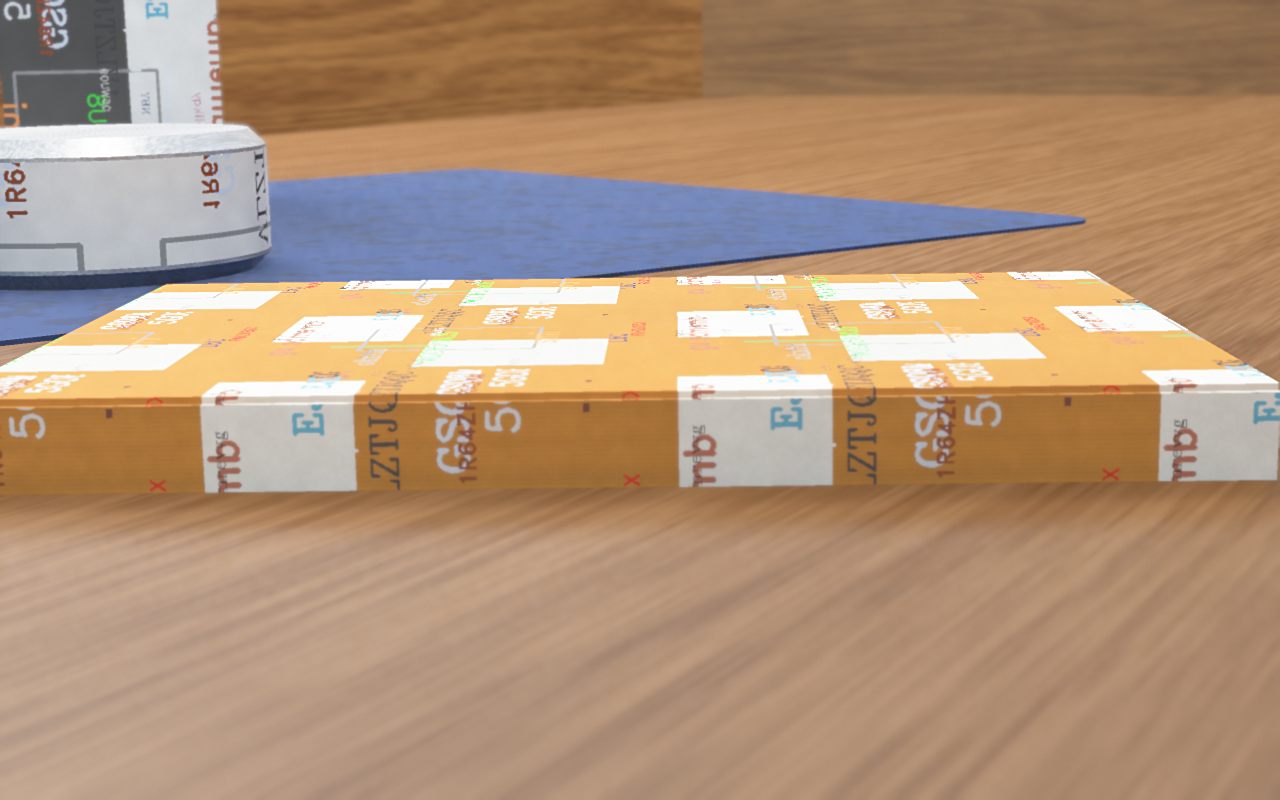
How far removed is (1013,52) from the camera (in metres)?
3.74

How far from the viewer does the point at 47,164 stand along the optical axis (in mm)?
447

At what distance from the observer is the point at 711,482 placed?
0.25 m

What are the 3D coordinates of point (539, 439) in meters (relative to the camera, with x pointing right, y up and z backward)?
(-0.013, -0.005, -0.254)

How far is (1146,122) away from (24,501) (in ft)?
3.30

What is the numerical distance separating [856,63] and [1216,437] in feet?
11.97

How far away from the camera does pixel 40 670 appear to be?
185 millimetres

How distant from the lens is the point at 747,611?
0.20 meters

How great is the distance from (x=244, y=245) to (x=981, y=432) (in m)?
0.27

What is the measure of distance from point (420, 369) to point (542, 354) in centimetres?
2.0

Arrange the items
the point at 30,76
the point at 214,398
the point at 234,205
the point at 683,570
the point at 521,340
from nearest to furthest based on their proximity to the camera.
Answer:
the point at 683,570
the point at 214,398
the point at 521,340
the point at 234,205
the point at 30,76

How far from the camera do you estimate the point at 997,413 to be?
252 millimetres

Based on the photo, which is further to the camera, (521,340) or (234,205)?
(234,205)

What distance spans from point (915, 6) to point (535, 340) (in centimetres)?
359.9

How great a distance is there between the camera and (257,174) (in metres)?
0.48

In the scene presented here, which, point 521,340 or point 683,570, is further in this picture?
point 521,340

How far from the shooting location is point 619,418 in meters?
0.25

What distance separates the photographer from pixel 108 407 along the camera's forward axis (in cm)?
25.4

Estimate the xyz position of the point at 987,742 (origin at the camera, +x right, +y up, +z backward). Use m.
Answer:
(0.029, -0.028, -0.162)

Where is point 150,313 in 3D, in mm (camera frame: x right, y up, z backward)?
(-83, 15, -332)

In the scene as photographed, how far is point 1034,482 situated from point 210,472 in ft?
0.35

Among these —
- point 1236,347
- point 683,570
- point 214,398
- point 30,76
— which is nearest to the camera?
point 683,570
